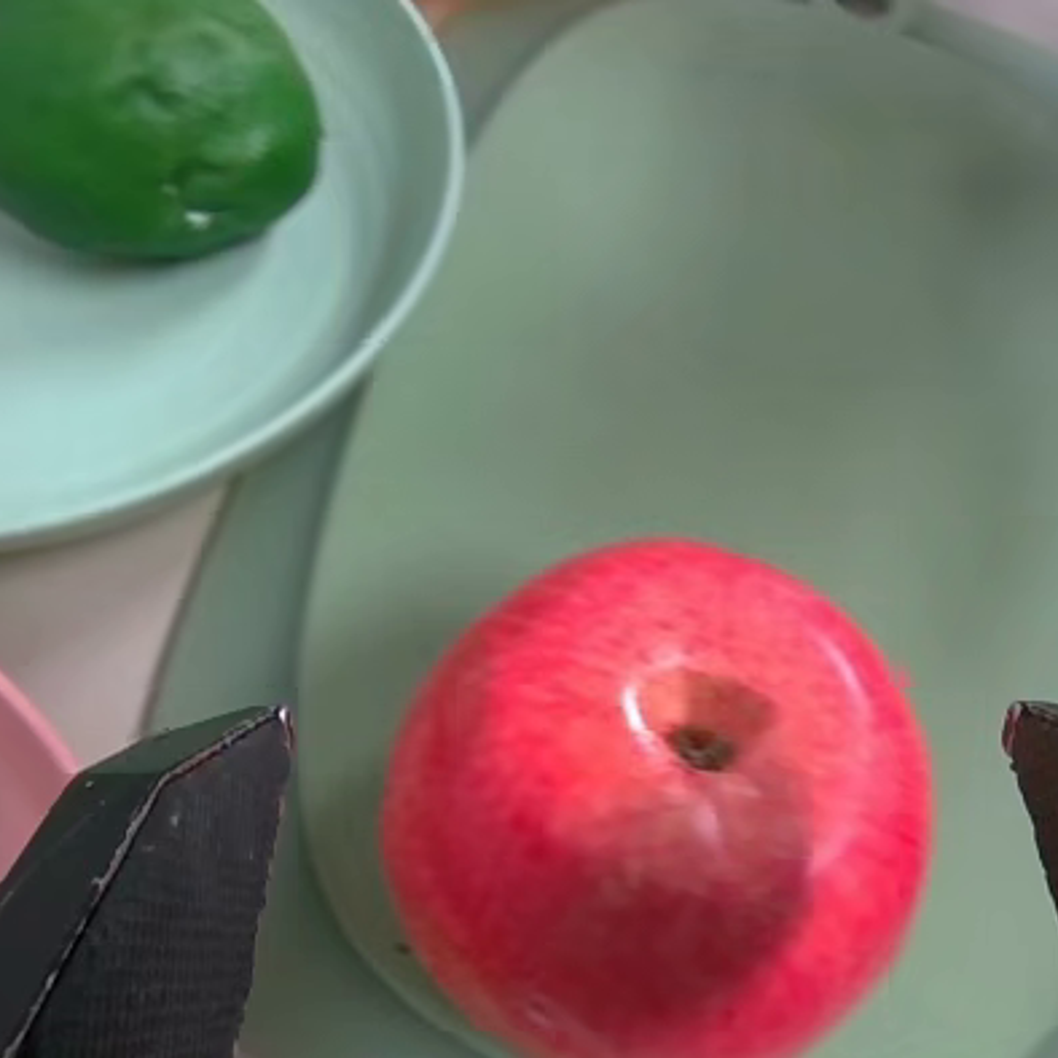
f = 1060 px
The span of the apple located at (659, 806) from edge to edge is 7.2 centimetres.
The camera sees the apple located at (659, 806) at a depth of 12.3 centimetres.
